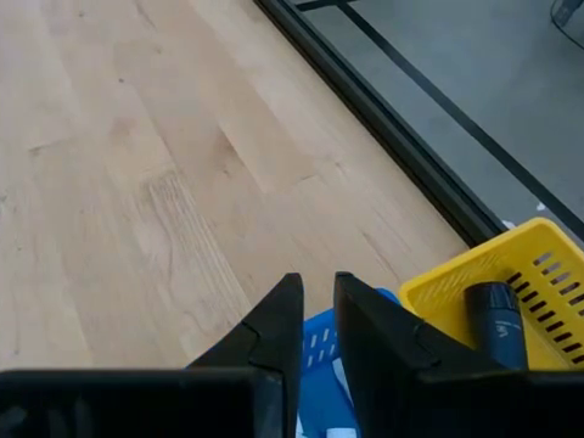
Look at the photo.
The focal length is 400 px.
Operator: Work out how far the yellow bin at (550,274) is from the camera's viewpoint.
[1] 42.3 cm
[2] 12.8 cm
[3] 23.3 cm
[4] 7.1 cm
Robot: [3]
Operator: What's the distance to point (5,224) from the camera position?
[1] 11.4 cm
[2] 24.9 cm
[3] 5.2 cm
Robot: [2]
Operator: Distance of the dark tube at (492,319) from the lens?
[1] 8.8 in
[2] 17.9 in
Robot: [1]
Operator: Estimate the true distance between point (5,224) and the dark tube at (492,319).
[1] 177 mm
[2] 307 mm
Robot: [2]
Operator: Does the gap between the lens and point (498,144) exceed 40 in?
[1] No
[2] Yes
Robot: [2]
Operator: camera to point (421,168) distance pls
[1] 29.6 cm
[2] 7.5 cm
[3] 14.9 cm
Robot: [1]
